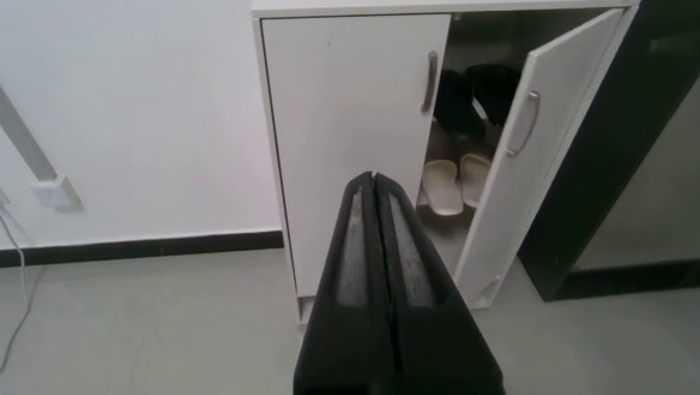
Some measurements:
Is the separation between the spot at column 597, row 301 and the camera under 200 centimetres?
yes
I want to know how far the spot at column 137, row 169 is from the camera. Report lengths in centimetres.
92.0
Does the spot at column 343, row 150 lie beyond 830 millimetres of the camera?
no
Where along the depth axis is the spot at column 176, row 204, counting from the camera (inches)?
39.6
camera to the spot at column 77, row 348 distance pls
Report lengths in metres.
0.928
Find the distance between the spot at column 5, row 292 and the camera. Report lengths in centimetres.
102.9
